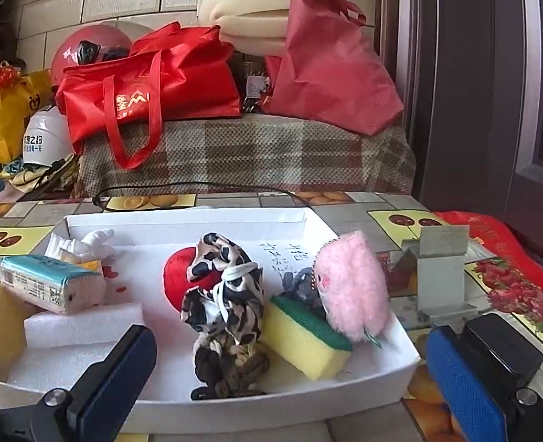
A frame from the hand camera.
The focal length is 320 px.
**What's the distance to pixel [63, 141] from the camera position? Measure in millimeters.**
Roughly 678 millimeters.

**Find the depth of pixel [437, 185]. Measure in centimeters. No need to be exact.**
68 centimeters or so.

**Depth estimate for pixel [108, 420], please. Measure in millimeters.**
67 millimeters from the camera.

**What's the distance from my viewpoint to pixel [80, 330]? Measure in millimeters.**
Somewhere near 174 millimeters.

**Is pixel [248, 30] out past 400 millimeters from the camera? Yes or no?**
yes

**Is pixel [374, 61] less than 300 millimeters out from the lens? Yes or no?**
no

